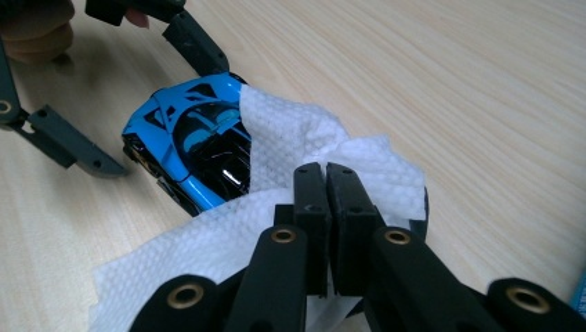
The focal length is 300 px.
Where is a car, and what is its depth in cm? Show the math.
Location: (185, 137)
Endpoints: (140, 163), (246, 131)
Apparent size = √((246 - 140)² + (163 - 131)²) = 111 px
Physical size ≈ 5.5 cm
Distance from the camera = focal length · physical size / apparent size = 300 · 5.5 / 111 = 14.9 cm
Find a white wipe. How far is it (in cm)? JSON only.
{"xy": [300, 134], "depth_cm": 12.3}
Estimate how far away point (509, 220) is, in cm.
14.8
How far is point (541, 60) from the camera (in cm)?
22.2
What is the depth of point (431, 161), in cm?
16.6
